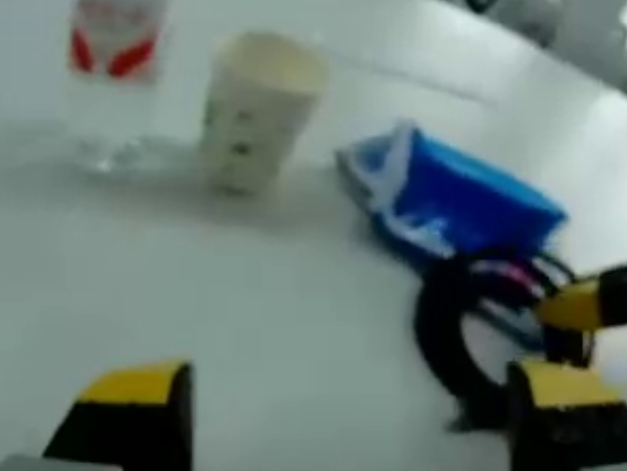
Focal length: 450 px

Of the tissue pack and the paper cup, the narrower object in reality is the paper cup.
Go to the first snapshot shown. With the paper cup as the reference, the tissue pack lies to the right in the picture.
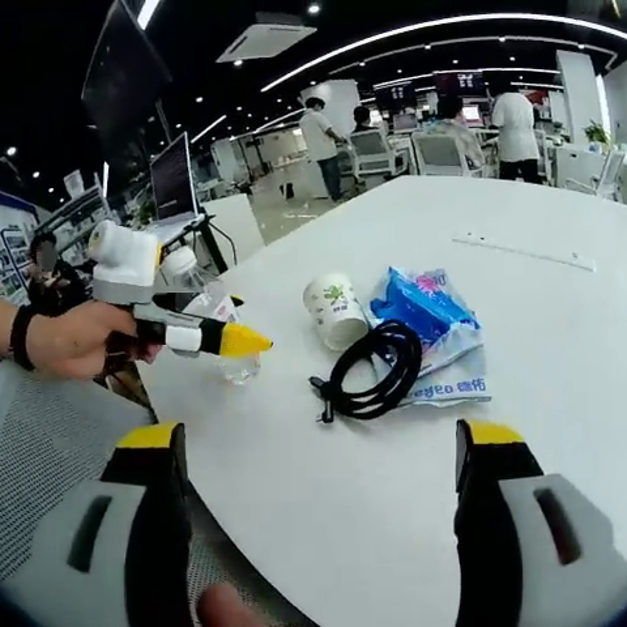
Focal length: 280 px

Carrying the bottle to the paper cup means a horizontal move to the right in the frame.
